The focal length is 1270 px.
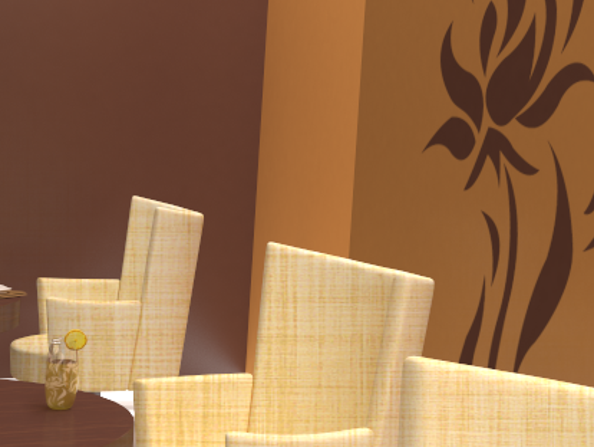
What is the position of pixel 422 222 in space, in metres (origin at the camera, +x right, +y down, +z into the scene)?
(0.41, 0.00, 4.17)

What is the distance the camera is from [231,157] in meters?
6.30

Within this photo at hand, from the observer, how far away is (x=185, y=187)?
625 cm

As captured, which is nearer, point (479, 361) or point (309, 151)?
point (479, 361)

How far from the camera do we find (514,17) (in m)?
3.55

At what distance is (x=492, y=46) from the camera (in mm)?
3686

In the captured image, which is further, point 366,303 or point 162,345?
point 162,345

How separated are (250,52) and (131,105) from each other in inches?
25.0

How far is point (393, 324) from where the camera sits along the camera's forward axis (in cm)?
274

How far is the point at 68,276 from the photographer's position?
6126 mm

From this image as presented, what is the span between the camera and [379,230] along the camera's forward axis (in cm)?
458

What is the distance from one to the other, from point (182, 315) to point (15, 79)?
68.4 inches

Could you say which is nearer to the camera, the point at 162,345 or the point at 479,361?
the point at 479,361

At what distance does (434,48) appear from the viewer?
4135 mm

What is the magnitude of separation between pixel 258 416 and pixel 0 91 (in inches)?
123

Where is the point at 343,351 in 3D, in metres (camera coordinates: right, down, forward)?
(0.12, 0.32, 3.24)

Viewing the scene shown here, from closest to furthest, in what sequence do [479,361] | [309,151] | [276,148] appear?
[479,361] < [309,151] < [276,148]

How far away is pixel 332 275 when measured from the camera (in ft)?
10.8

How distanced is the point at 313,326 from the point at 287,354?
10 centimetres

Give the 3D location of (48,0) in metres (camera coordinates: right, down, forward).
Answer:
(-1.14, -1.03, 6.00)

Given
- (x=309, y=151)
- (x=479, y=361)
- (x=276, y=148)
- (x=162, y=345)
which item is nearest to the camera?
(x=479, y=361)

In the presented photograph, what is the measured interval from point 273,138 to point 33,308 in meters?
1.36

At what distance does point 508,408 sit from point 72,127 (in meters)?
4.67
